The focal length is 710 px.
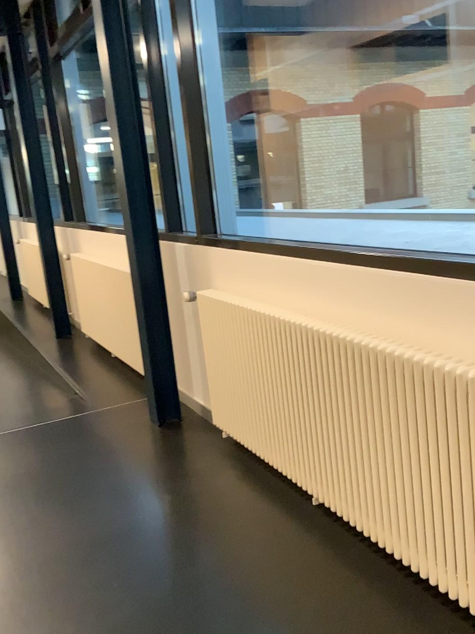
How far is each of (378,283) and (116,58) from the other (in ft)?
7.50

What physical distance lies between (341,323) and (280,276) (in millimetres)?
526

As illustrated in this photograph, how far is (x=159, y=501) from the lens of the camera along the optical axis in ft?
10.5

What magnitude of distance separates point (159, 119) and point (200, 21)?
71 cm

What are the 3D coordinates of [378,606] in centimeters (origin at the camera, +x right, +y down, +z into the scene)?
(46, 94, 229)

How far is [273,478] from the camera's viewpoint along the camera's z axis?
333cm

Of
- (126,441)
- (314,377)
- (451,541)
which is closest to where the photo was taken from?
(451,541)

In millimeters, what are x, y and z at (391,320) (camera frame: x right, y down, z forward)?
(510, 12, 2345)

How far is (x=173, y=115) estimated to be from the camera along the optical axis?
3.93 metres

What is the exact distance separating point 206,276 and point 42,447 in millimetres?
1347

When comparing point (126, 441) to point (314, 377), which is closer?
point (314, 377)

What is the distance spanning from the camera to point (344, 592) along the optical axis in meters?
2.38

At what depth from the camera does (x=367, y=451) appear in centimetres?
241

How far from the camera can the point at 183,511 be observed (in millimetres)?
3091

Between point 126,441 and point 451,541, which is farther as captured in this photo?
point 126,441

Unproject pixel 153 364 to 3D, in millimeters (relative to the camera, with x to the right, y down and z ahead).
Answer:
(-480, 269, 4083)

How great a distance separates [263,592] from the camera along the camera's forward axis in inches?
95.7

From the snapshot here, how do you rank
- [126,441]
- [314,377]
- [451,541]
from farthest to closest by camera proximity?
[126,441]
[314,377]
[451,541]

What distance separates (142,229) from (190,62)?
0.92 metres

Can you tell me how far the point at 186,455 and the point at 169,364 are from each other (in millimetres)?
612

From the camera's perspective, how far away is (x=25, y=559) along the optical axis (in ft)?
9.34

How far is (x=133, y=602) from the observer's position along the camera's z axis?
8.09ft
